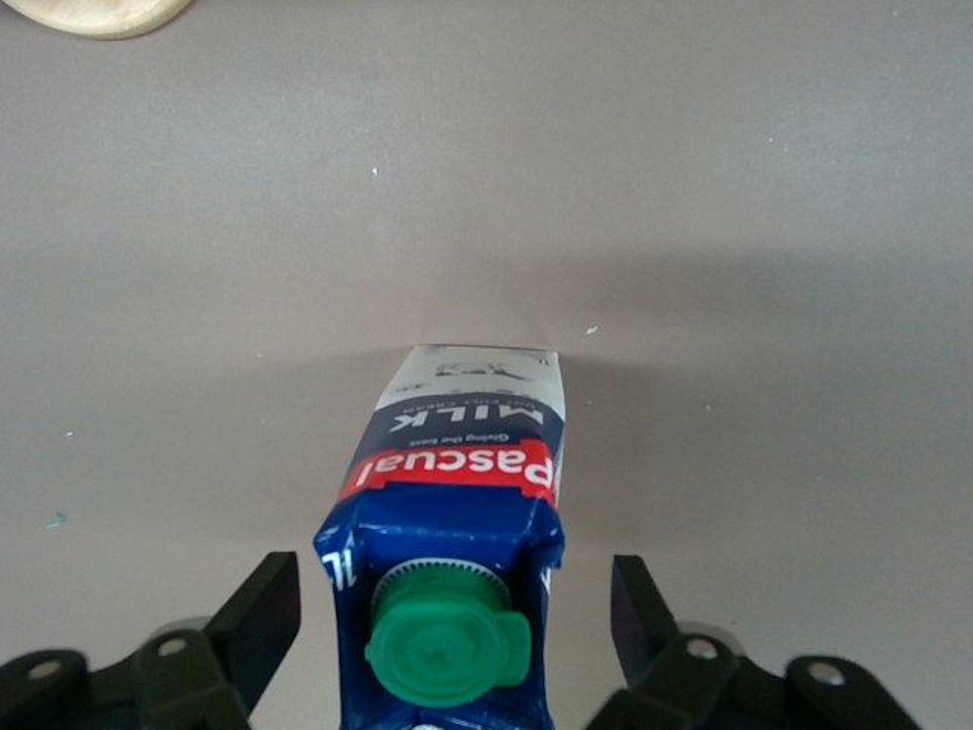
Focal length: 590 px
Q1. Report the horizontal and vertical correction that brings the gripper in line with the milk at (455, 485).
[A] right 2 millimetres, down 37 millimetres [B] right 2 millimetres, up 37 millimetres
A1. [B]

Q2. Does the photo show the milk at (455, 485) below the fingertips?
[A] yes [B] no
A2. [B]

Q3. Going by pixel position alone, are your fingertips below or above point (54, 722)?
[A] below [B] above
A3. [B]

